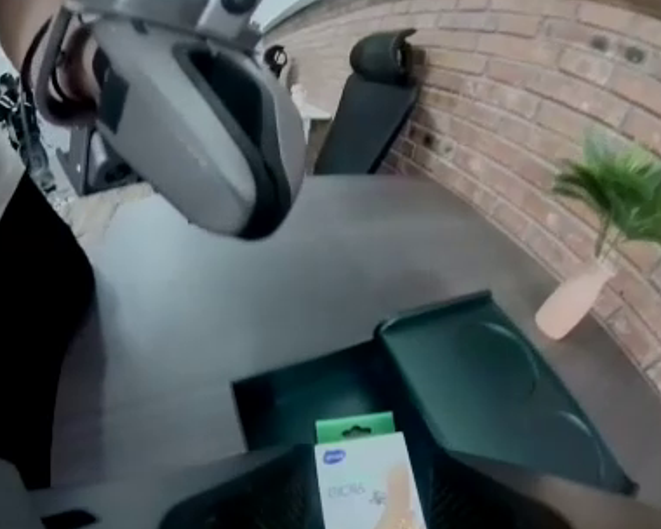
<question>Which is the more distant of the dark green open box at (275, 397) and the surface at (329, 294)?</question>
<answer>I think the surface at (329, 294).</answer>
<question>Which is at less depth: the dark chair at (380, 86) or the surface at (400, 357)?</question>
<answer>the surface at (400, 357)</answer>
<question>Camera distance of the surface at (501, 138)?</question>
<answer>It's 53.5 centimetres away.</answer>
